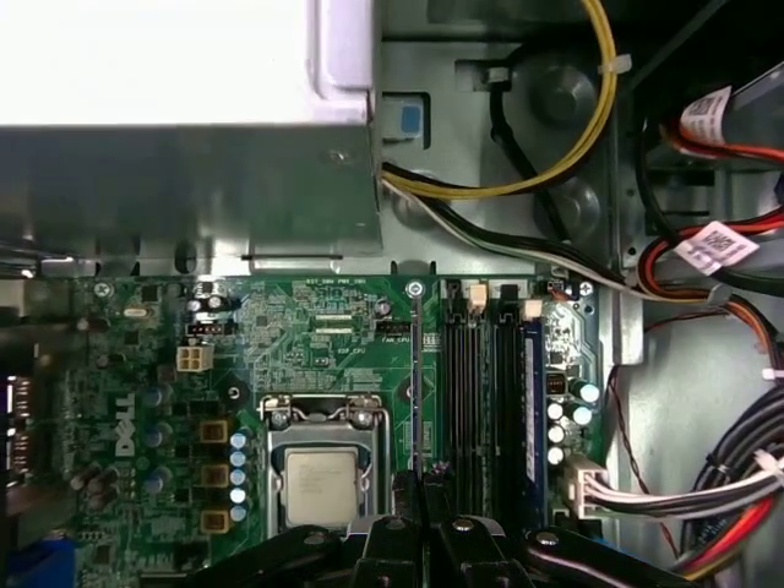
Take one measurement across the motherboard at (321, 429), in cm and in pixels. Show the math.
Actual span ≈ 22.8 cm
Endpoints: (58, 434), (599, 425)
Span in pixels = √((599 - 58)² + (434 - 425)²) = 541 px
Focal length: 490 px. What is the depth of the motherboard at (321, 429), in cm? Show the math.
Distance from the camera = focal length × actual span / span in pixels = 490 × 22.8 / 541 = 20.7 cm
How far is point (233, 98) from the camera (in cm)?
6.5
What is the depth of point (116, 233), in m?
0.15
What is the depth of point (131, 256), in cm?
20.9
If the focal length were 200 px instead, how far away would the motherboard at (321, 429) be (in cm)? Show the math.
Distance from the camera = focal length × actual span / span in pixels = 200 × 22.8 / 541 = 8.4 cm
